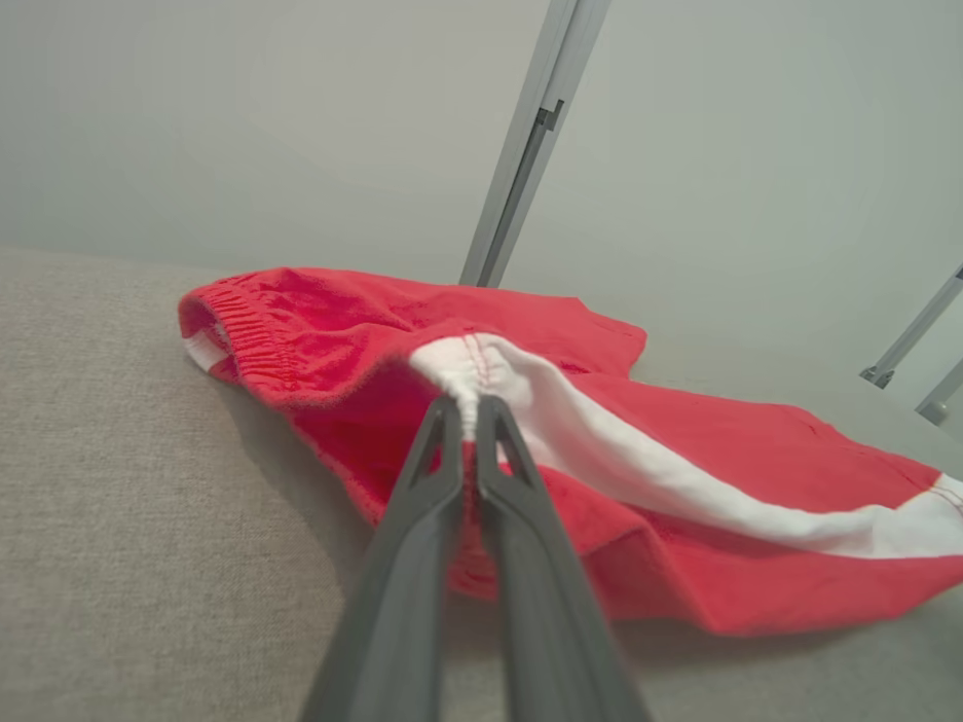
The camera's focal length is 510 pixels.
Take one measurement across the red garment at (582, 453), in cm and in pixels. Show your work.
True span: about 33.2 cm
Opposite edges: (185, 298), (937, 592)
Apparent span = sqrt((937 - 185)^2 + (592 - 298)^2) = 807 px
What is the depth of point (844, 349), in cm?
107.0
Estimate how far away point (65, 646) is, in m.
0.123
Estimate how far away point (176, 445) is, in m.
0.184
